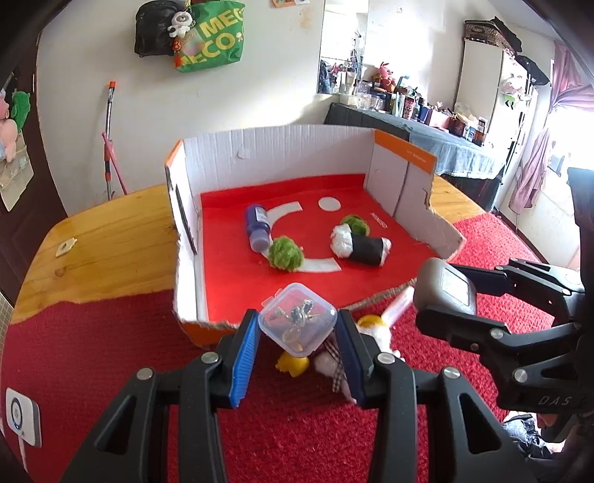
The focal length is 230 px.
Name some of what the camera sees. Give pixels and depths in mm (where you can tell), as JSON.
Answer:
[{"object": "small plush toy", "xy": [371, 331]}, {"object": "red cloth", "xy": [111, 372]}, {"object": "blue bottle", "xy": [257, 227], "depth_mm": 242}, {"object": "green pompom", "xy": [286, 253], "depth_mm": 212}, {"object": "cardboard box", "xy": [282, 149], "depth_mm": 281}, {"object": "black-and-white sushi-roll plush", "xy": [362, 247], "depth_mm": 230}]

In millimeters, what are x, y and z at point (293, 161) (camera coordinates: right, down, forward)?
(-5, -133, 298)

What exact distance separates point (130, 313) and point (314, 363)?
18.3cm

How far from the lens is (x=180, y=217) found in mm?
203

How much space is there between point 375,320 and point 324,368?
0.055 metres

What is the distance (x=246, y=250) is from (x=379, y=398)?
20.7 centimetres

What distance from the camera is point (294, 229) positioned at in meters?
0.274

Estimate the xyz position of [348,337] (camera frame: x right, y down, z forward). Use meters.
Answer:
(0.021, 0.034, 0.090)

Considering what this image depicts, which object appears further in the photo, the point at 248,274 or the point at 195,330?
the point at 248,274

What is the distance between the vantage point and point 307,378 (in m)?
0.153

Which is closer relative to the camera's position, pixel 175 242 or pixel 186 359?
pixel 186 359

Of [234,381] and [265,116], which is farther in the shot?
[265,116]

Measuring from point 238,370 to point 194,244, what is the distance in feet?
0.631

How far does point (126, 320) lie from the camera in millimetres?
171

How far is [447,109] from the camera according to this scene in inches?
45.31

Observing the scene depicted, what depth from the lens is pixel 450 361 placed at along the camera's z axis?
0.515 ft

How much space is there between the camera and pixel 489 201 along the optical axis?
4.091 feet

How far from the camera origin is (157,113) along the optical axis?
2.860 ft
